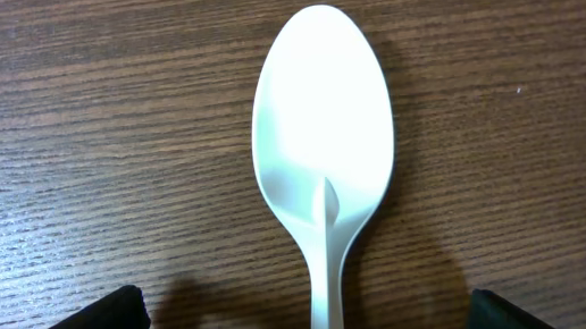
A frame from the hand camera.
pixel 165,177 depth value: 11.1 cm.
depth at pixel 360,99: 9.7 cm.
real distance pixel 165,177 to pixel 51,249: 3.9 cm.
